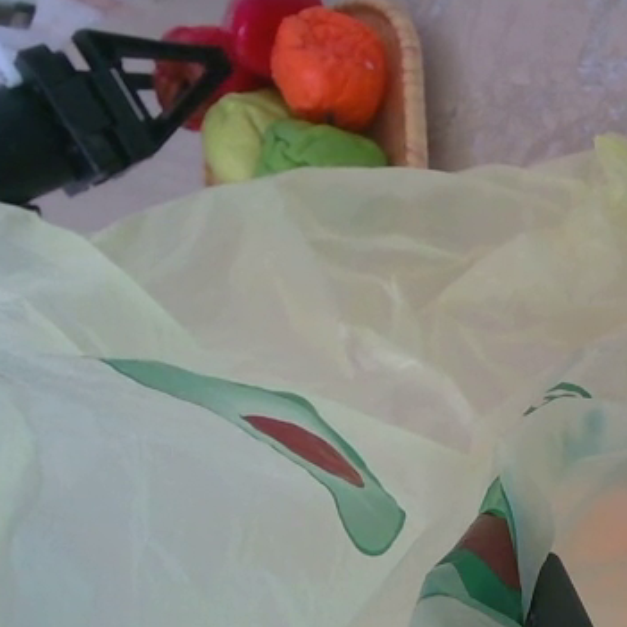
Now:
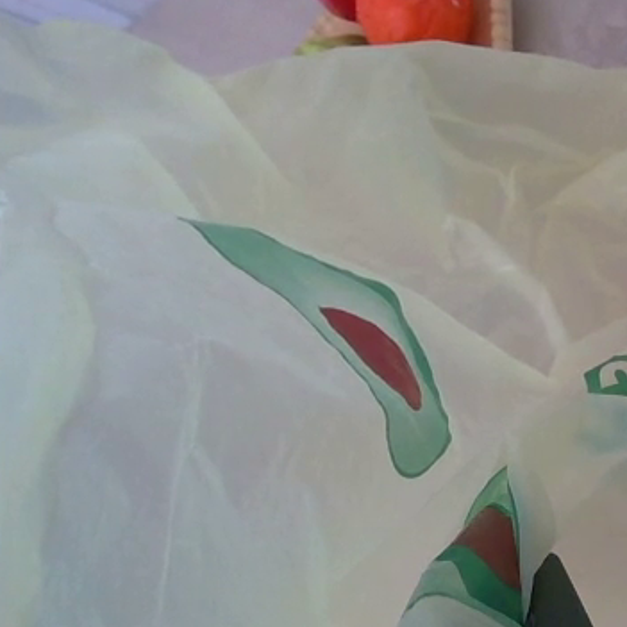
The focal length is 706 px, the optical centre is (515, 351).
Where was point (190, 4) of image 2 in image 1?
hidden
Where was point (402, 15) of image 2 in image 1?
[317, 78]
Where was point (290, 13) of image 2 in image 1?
hidden
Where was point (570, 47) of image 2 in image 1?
[479, 103]
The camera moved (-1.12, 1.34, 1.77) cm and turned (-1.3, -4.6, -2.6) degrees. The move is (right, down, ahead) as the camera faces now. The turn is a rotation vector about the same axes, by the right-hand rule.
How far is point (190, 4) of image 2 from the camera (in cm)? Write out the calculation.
Same point in image 1: hidden, so can't triangulate
Depth by eye ≈ 64.3 cm
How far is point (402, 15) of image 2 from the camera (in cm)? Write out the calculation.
Same point in image 1: (317, 78)
Lens distortion: small
Without the rotation = (317, 78) rotated by (1.3, 4.6, 2.6) degrees = (388, 57)
Parallax in y = 57 - 15 = 42 px
Pixels from centre = 57 - 351 = -294 px
Depth = (focal length · move down - pixels from centre · move ahead) / parallax = (706 · 1.34 - (-294) · 1.77) / 42 = (946.04 - (-520.38)) / 42 = 1466.42 / 42 = 34.9 cm
